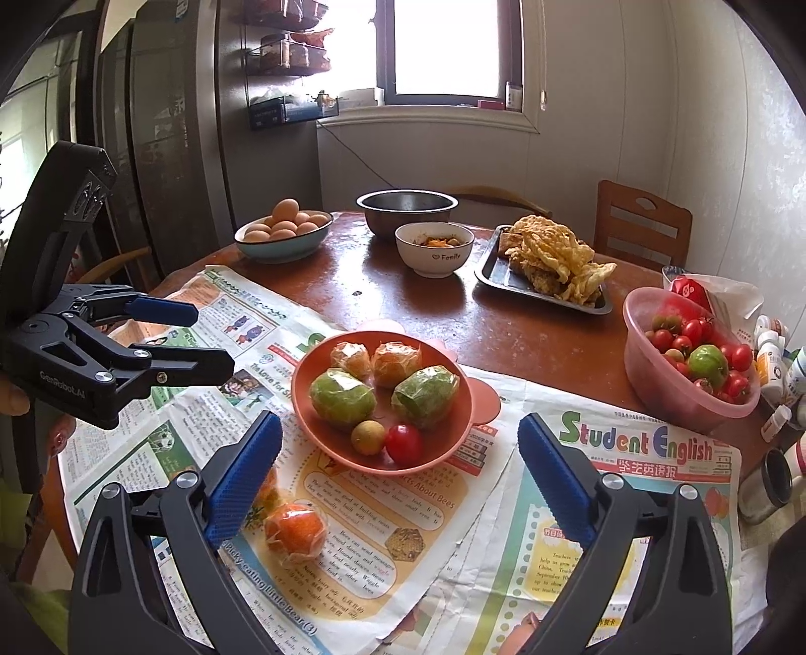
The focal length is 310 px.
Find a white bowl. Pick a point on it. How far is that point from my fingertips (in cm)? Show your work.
Where the fingertips would meet: at (401, 418), depth ≈ 12.9 cm
White bowl: at (429, 262), depth ≈ 40.7 cm
Ahead = object depth − fingertip depth = 40.7 − 12.9 = 27.8 cm
Right of the fingertips ≈ 4.0 cm
Down from the fingertips ≈ -13.0 cm
Straight-line distance = √(ahead² + right² + down²) = √(27.8² + 4.0² + (-13.0)²) = 30.9 cm
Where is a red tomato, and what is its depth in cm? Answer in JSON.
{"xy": [404, 440], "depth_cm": 20.1}
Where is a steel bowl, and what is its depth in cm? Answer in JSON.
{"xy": [407, 212], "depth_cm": 47.7}
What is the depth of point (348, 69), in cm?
98.4
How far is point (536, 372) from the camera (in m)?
0.290
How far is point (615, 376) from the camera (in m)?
0.277
